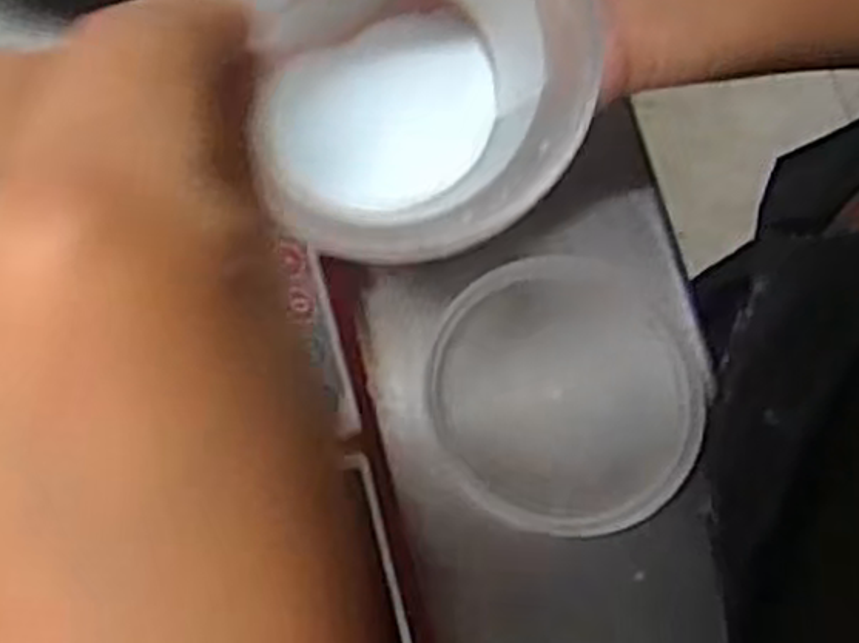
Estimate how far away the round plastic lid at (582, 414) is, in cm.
42.6
